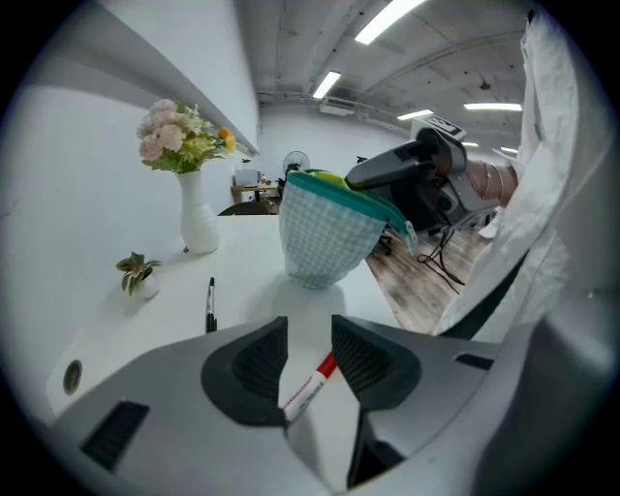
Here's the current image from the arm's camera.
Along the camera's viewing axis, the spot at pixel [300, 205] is 16.8 centimetres out.
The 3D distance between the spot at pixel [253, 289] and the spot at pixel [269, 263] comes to 7.8 centimetres.
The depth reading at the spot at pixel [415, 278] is 144.7 centimetres.
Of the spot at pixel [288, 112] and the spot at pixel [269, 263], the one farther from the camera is the spot at pixel [288, 112].
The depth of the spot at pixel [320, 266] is 19.9 centimetres.
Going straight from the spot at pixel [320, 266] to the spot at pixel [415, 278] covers 174.9 centimetres.
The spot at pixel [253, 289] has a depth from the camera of 24.2 centimetres.
